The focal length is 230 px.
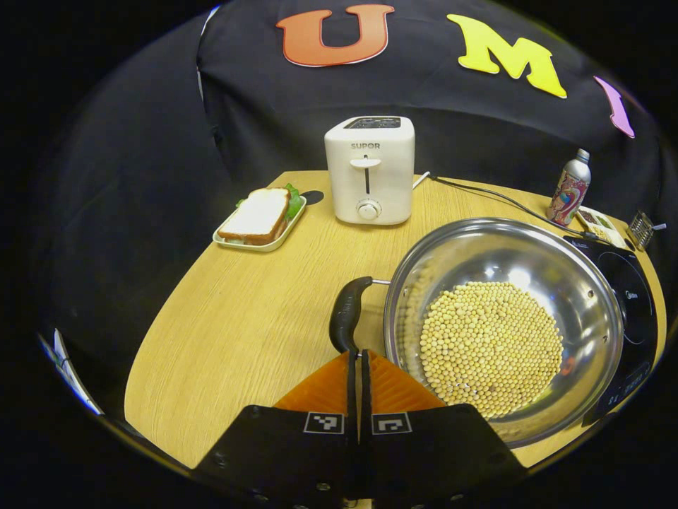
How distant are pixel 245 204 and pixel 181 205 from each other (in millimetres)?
351

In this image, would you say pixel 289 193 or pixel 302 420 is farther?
pixel 289 193

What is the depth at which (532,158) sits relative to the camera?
1.273 feet

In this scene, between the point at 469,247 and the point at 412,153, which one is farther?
the point at 412,153

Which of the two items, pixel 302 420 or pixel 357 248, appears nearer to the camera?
pixel 302 420

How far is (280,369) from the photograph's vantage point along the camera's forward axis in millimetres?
190

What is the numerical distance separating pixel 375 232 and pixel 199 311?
27.8 cm

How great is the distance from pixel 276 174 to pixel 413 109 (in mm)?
426

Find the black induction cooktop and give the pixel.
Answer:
[631, 304]

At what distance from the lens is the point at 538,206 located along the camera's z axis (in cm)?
32.8

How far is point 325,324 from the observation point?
0.23 m

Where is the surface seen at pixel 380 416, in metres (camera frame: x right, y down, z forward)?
(0.013, 0.071, 0.064)

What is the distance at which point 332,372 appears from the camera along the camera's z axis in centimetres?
11.2

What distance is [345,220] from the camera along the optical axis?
13.02 inches

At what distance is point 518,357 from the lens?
0.494ft

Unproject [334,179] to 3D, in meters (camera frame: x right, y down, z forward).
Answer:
(-0.008, -0.114, 0.288)

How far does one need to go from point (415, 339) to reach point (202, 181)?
0.69 m

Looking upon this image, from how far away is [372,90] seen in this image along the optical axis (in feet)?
1.31
